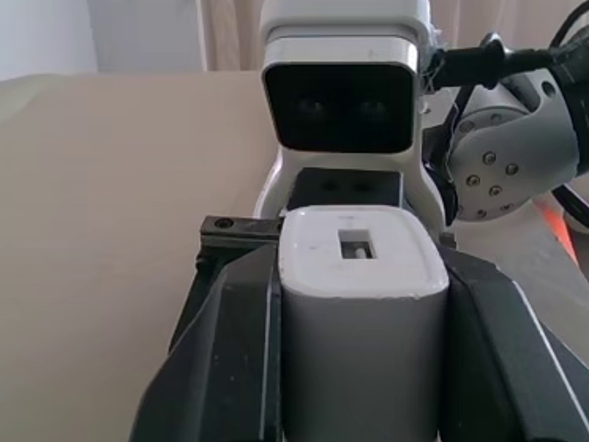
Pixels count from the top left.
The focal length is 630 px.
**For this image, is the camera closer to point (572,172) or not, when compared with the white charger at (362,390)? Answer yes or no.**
No.

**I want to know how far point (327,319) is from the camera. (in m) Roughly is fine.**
About 0.08m.

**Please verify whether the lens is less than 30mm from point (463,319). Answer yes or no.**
No.

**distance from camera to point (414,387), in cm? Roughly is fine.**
About 8cm.

